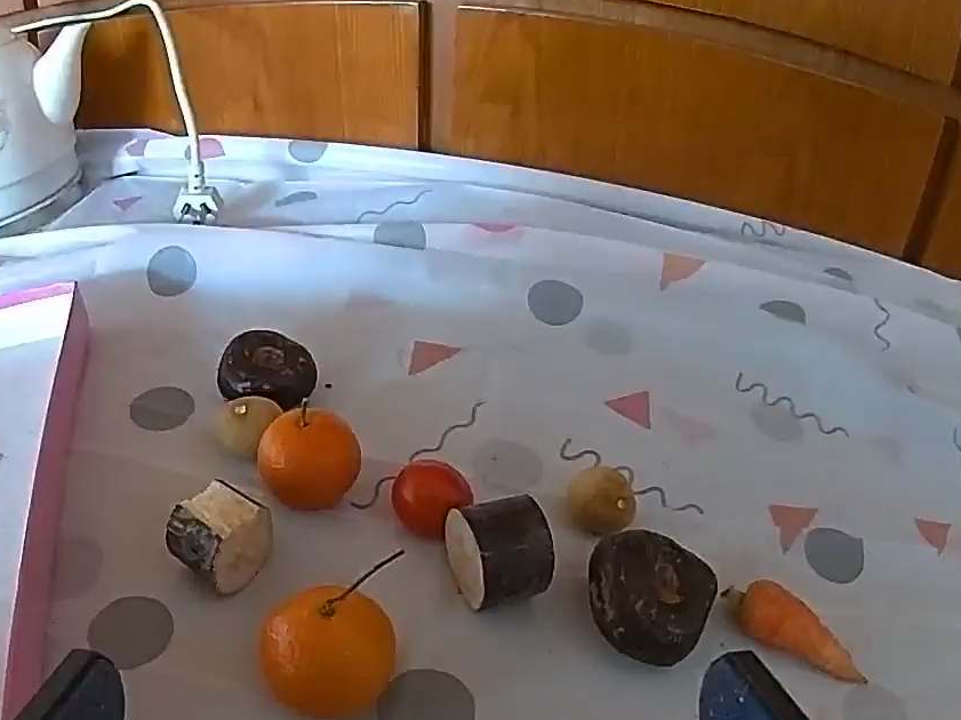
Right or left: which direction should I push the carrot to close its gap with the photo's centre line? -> left
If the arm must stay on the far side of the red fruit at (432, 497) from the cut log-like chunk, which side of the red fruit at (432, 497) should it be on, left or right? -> right
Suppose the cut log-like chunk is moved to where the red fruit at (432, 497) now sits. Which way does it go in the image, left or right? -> right
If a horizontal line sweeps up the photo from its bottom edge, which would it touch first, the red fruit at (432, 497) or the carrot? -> the carrot
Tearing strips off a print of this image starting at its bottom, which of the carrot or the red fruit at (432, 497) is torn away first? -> the carrot
